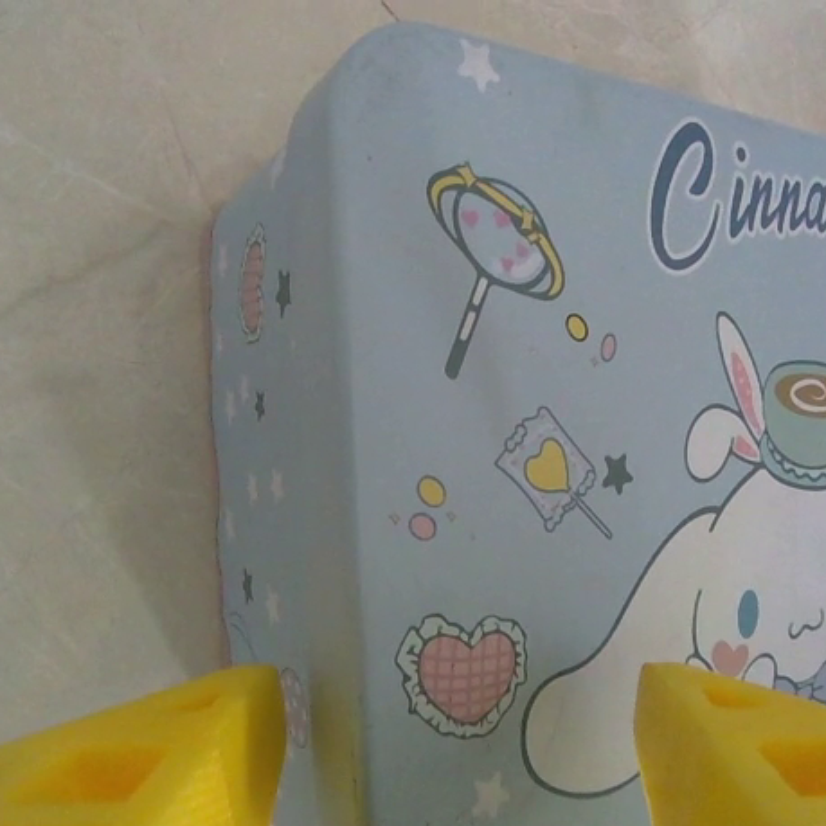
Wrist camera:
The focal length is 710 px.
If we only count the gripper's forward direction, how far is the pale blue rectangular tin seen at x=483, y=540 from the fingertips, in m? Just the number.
0.007
